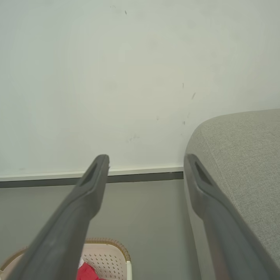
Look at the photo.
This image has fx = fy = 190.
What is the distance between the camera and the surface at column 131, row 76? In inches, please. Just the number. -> 23.7
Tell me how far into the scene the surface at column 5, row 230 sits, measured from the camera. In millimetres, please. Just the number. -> 673
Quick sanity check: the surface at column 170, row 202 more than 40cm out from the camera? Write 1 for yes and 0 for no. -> 1
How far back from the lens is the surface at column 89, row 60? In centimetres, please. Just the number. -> 59.3
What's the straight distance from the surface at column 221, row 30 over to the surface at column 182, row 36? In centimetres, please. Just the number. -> 10.7
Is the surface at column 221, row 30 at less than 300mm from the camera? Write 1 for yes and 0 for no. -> 0
